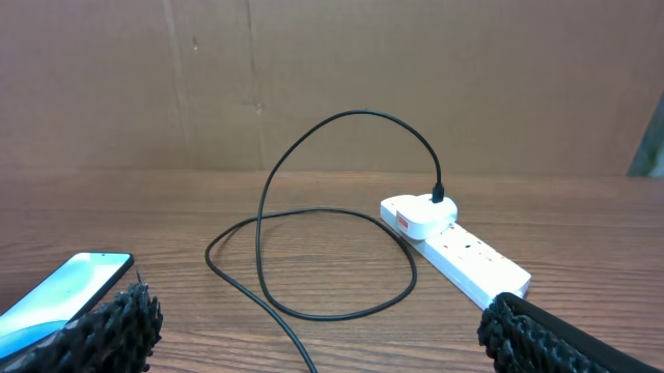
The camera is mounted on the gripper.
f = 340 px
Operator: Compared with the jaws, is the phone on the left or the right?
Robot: From the hand's current position, the phone is to the left.
